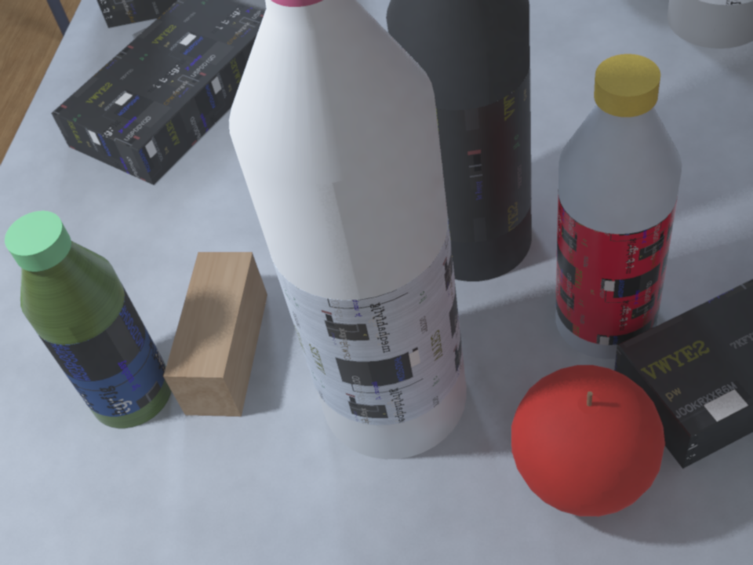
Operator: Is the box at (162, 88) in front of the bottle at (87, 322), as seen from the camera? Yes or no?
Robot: no
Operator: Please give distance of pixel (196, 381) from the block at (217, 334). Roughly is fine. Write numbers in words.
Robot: three centimetres
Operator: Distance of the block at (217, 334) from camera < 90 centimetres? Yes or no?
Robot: yes
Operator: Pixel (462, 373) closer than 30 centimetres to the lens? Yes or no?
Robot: no
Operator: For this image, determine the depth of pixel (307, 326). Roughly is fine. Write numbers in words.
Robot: forty-nine centimetres
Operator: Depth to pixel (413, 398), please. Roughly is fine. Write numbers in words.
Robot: fifty-three centimetres
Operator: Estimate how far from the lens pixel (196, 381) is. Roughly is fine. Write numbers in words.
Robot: fifty-eight centimetres
